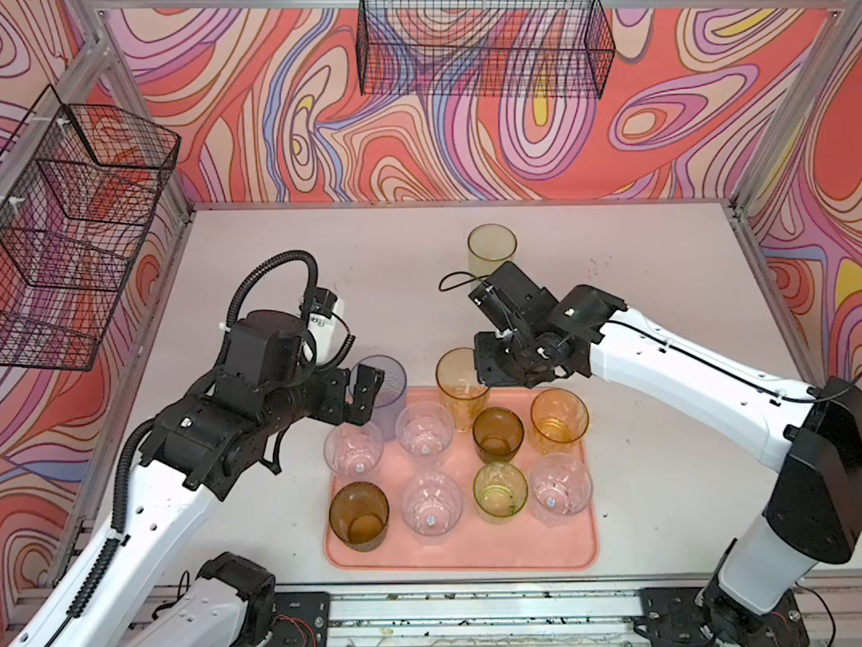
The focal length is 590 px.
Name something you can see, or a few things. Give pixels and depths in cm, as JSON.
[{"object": "short yellow cup", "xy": [558, 418], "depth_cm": 92.1}, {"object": "short bright green cup", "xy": [500, 490], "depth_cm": 85.1}, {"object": "clear cup", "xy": [560, 485], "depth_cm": 85.4}, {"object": "tall pale blue cup", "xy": [385, 417], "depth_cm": 84.9}, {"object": "clear cup", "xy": [353, 452], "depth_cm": 88.4}, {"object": "pink plastic tray", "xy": [441, 498], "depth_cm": 83.1}]
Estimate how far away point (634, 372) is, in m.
0.540
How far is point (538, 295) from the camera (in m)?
0.641
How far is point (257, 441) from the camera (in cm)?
52.4
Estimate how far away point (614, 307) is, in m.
0.577
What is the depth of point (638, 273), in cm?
112.1
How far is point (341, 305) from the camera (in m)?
0.678
